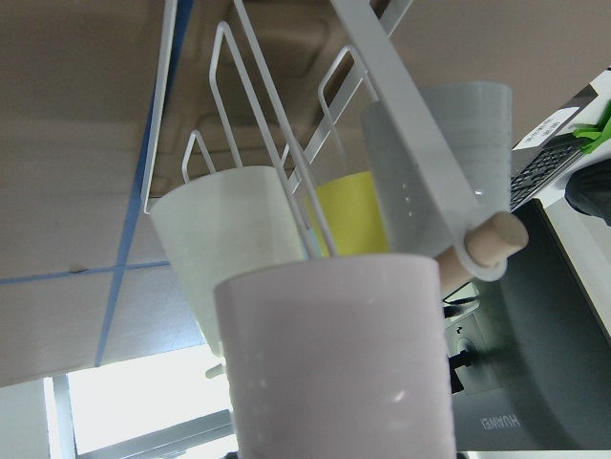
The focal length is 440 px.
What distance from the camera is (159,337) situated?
0.725m

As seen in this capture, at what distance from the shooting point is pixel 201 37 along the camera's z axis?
0.788 feet

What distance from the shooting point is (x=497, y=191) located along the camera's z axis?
207 mm

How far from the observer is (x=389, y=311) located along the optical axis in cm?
10.7

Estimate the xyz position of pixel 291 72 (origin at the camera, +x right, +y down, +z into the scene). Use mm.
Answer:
(-10, -100, 284)

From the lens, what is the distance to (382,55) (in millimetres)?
181

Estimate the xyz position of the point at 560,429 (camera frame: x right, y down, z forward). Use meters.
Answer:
(0.344, 0.273, 0.595)

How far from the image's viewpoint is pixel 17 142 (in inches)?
10.52

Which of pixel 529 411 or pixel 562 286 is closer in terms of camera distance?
pixel 562 286

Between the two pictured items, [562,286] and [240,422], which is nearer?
[240,422]

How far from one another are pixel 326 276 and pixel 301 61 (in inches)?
8.22

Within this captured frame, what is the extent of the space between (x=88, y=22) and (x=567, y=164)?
35.95 inches

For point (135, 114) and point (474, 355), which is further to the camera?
point (474, 355)

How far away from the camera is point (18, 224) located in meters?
0.338

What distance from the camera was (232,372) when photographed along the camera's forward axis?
118 mm

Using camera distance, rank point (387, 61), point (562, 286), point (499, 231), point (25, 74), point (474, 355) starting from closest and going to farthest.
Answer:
1. point (499, 231)
2. point (387, 61)
3. point (25, 74)
4. point (562, 286)
5. point (474, 355)

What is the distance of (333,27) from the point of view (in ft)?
0.855

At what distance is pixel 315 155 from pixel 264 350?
0.285 m

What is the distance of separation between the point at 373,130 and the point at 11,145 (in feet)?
0.715

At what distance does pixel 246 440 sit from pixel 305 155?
287mm

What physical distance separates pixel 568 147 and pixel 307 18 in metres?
0.724

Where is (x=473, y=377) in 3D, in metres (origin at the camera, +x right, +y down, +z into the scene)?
(0.289, 0.259, 0.767)

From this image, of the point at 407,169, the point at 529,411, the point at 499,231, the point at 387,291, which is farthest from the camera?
the point at 529,411
